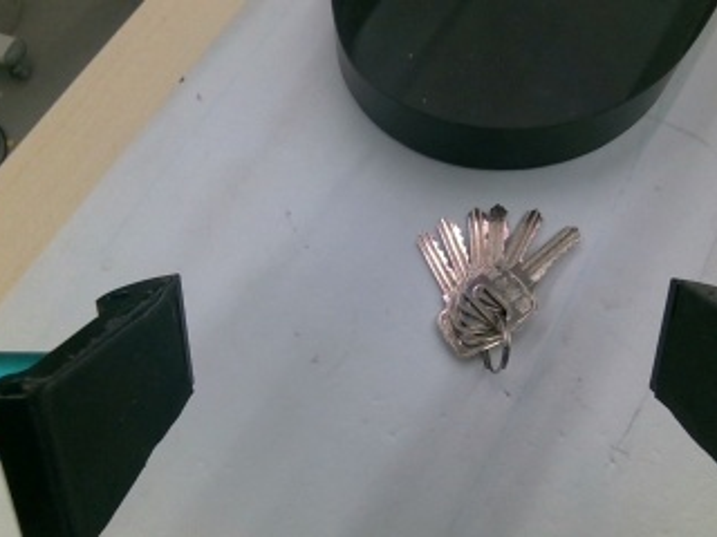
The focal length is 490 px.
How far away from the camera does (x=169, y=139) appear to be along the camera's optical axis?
23.5 centimetres

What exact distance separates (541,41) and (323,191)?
0.12m

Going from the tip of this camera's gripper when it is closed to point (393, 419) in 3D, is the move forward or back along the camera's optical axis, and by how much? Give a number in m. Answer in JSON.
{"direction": "forward", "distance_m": 0.063}

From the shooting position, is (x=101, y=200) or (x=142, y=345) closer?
(x=142, y=345)

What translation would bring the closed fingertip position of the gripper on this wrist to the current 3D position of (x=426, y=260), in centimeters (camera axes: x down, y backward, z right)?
(-1.1, -8.1, 1.5)

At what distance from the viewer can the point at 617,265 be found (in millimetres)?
180

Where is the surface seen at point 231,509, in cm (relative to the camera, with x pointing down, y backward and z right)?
(8.7, -17.6, -4.6)

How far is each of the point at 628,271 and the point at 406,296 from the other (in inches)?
3.29

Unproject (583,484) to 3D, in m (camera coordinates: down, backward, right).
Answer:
(0.072, -0.159, 0.075)

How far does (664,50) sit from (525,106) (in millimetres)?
64

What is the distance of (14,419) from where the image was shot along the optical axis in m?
0.05

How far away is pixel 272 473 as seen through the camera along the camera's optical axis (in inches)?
6.98

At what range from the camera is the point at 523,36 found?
0.721ft

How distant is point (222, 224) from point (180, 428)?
0.09 m

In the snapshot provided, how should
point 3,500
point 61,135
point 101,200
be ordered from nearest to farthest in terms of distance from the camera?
1. point 3,500
2. point 101,200
3. point 61,135

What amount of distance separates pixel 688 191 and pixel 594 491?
0.389 ft

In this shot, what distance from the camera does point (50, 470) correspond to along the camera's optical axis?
55mm

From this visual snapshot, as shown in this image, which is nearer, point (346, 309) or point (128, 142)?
point (346, 309)

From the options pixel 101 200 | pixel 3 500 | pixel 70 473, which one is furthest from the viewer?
pixel 101 200

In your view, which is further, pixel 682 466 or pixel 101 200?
pixel 101 200

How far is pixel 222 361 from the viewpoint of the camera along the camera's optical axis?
0.20 m

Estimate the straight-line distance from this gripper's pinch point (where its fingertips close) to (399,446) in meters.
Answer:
0.08

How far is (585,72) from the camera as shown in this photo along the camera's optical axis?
20.8 centimetres

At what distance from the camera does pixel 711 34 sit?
0.673 ft

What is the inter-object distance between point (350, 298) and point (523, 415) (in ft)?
0.25

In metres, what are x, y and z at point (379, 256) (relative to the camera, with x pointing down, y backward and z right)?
(-0.005, -0.198, 0.009)

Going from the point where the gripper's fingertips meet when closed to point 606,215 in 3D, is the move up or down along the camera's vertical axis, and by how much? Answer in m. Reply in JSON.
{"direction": "up", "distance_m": 0.028}
